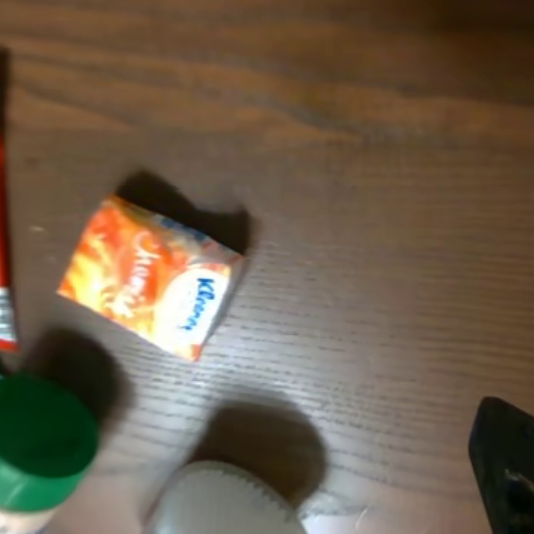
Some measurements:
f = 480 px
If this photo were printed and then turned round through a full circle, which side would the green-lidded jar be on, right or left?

left

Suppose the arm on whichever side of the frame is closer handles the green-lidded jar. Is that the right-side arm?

no

